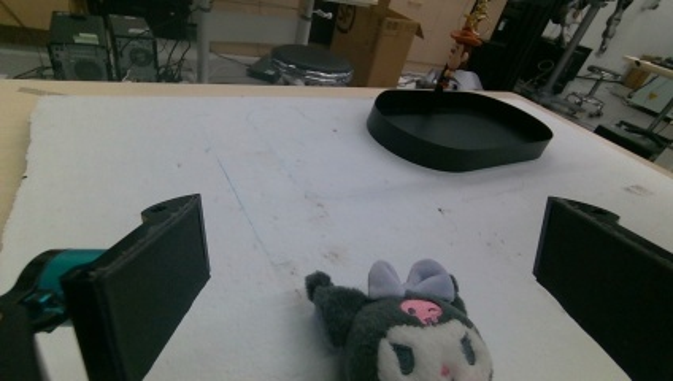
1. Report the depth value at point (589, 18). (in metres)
Around 2.697 m.
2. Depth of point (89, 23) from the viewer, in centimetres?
About 132.1 cm from the camera.
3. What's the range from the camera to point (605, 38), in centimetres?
I'd estimate 298.9 cm.
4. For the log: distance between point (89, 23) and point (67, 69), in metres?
0.284 m
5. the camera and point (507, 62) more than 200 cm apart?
Yes
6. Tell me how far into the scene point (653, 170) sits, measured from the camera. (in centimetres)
About 55.3 cm from the camera.
